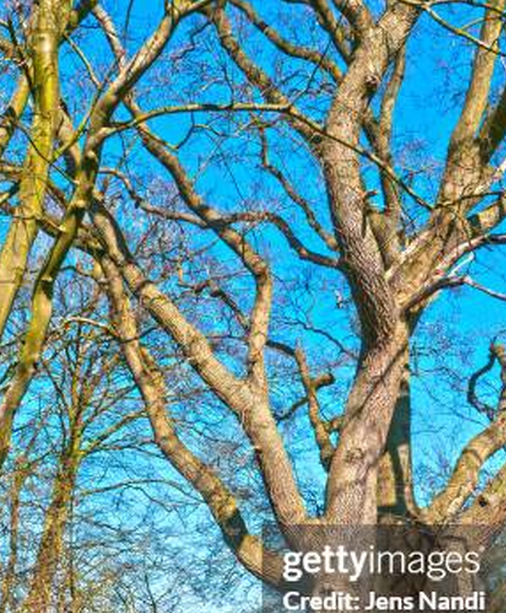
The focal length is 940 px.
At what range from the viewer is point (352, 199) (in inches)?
395

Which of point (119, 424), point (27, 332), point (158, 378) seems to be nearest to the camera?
point (27, 332)

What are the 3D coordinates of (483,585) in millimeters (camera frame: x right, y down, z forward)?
(2748, 3308, 10913)

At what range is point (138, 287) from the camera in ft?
34.4

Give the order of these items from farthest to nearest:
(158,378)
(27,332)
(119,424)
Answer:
(119,424)
(158,378)
(27,332)

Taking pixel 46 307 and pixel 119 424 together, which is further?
pixel 119 424

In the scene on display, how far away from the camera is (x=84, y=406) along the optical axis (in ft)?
41.6

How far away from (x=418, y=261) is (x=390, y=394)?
60.2 inches

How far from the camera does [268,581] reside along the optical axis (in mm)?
10298

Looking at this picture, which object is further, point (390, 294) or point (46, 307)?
point (390, 294)

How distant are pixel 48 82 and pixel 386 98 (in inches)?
324

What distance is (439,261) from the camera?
34.5 feet

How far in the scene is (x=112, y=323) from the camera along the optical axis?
11.1 meters

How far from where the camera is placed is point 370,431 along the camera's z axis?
33.8ft

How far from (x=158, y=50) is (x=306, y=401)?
26.2ft

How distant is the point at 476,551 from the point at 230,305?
4.30 m

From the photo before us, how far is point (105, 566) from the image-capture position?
11.6 metres

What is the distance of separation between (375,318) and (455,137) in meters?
2.60

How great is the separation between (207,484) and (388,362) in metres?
2.46

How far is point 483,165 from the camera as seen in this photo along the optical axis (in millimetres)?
10979

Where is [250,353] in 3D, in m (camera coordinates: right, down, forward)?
(-0.03, 0.56, 11.14)

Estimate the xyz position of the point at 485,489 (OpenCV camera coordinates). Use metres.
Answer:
(2.63, 2.07, 10.48)

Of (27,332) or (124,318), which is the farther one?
(124,318)
